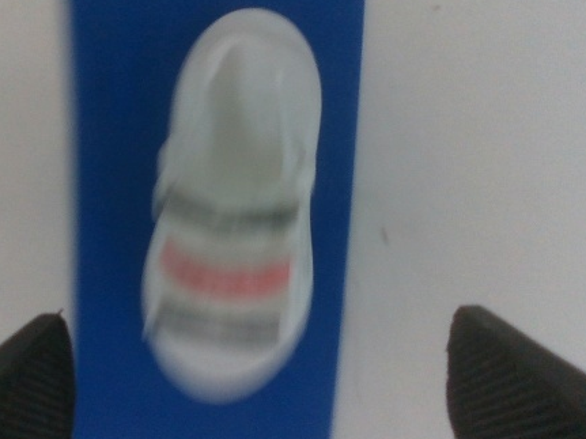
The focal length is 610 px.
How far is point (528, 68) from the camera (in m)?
0.208
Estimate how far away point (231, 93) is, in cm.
21.2
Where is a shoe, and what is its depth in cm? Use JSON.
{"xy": [199, 305], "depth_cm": 21.2}
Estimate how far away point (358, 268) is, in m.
0.219
